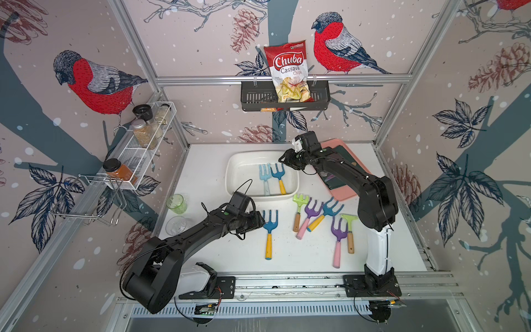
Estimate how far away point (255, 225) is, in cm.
76.0
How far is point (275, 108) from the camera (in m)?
0.918
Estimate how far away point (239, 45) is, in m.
0.866
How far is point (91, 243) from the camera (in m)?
0.635
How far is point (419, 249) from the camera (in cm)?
84.5
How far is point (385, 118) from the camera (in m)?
1.137
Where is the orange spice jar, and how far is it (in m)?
(113, 167), 0.597 m
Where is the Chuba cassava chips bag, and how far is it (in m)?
(288, 64), 0.827 m
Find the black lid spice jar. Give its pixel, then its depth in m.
(144, 112), 0.745 m
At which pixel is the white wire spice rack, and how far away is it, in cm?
(127, 170), 64.7 cm
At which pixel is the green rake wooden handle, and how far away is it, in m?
(300, 200), 0.977 m
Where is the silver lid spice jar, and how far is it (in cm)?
(144, 134), 72.8 cm
